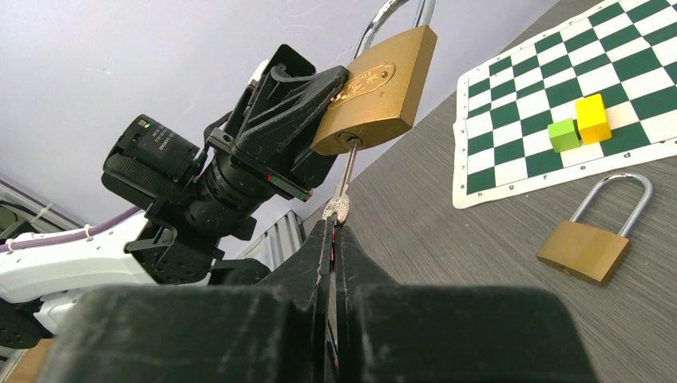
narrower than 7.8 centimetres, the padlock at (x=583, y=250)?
yep
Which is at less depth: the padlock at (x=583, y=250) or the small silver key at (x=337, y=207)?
the small silver key
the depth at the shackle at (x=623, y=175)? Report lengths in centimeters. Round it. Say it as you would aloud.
thirty-three centimetres
